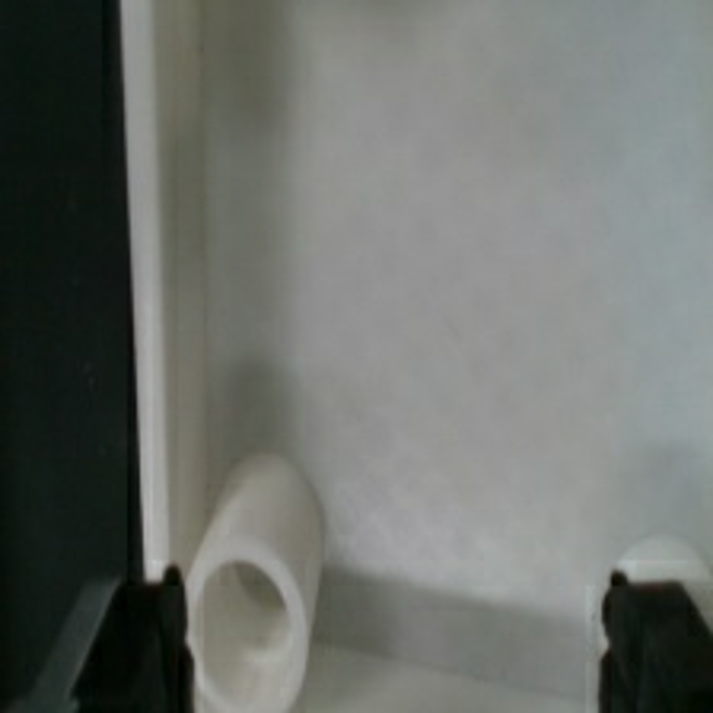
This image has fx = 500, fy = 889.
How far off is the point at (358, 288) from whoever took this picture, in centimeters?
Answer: About 14cm from the camera.
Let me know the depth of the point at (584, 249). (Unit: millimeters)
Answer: Its depth is about 129mm.
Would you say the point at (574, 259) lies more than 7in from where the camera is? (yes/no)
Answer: No.
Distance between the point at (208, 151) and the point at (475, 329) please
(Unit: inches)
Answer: About 3in apart.
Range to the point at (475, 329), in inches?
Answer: About 5in.
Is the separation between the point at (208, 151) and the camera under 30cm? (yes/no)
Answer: Yes.
